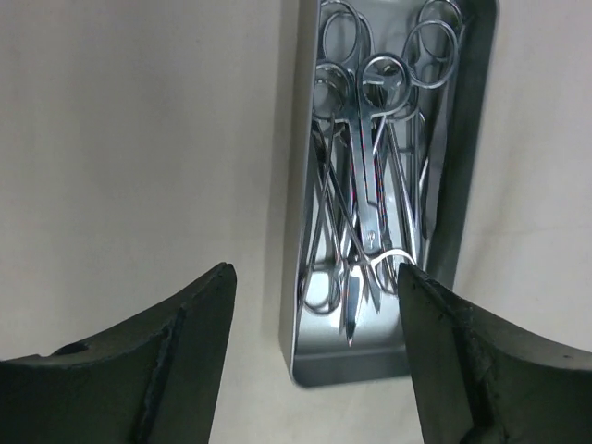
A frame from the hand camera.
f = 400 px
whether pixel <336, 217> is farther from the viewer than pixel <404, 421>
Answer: No.
